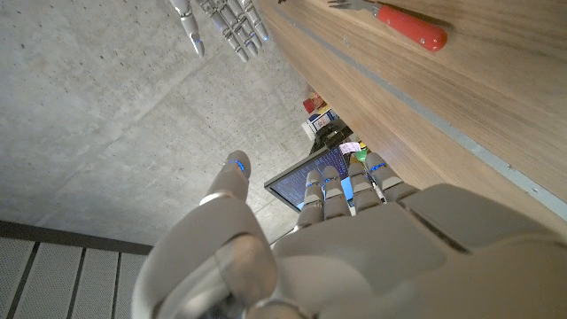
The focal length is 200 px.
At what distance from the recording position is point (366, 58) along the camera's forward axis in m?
0.312

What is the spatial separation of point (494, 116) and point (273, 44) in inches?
35.53

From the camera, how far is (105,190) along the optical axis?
3.532 feet

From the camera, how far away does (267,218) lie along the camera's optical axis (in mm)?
1981

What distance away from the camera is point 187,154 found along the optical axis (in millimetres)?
1115

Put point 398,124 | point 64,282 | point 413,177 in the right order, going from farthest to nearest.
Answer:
point 64,282
point 413,177
point 398,124

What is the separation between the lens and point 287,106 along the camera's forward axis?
1154 mm

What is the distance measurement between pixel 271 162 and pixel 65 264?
1.289 m

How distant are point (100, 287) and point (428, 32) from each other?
1734 millimetres

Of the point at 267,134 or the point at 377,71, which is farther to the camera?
the point at 267,134

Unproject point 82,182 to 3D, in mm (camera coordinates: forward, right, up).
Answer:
(994, -1020, -59)

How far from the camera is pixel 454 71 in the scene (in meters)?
0.188

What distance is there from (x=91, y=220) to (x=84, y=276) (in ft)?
0.944

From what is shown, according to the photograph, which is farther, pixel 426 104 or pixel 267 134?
pixel 267 134

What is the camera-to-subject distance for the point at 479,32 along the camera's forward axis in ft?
0.495

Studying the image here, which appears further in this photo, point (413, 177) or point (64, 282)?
point (64, 282)

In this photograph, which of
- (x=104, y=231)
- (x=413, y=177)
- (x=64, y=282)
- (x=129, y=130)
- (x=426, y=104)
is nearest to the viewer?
(x=426, y=104)

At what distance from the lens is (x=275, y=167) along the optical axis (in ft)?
4.880

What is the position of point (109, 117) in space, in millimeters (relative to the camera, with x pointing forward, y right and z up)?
(843, -752, 205)

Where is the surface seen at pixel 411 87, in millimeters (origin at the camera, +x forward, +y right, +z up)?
(253, 164, 97)

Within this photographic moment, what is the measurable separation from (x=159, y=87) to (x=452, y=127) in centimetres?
99.0

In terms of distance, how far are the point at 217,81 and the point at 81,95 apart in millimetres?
510

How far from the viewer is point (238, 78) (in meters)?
0.942
